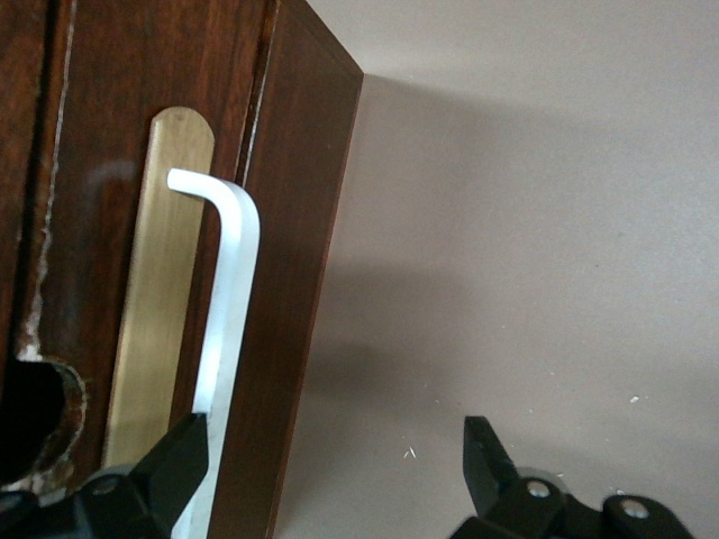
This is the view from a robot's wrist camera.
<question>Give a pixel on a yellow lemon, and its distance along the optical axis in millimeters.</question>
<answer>I don't see a yellow lemon.</answer>
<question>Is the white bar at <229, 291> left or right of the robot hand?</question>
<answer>left</answer>
